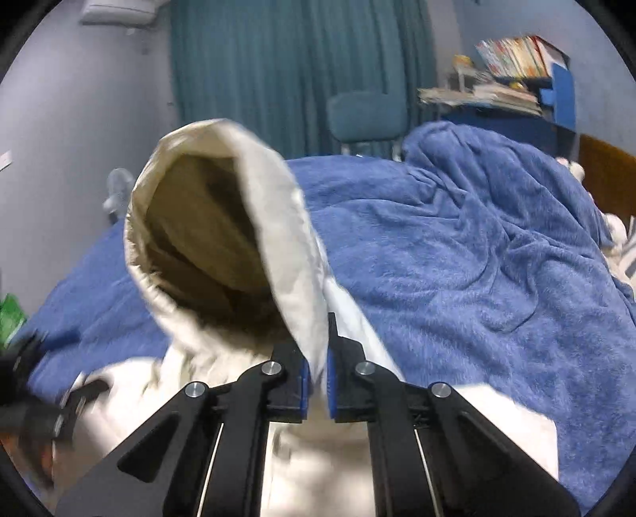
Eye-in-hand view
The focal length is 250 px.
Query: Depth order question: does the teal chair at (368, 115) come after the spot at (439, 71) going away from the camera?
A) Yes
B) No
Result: B) No
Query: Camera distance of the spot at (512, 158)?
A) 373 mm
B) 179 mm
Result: A) 373 mm
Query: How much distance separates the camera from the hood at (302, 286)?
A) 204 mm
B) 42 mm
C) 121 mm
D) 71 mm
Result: C) 121 mm
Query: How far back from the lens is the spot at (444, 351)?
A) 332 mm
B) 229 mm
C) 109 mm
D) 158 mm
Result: B) 229 mm
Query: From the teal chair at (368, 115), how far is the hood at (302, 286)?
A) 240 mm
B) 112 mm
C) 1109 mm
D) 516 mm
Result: C) 1109 mm
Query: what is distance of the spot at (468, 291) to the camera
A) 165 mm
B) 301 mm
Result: B) 301 mm
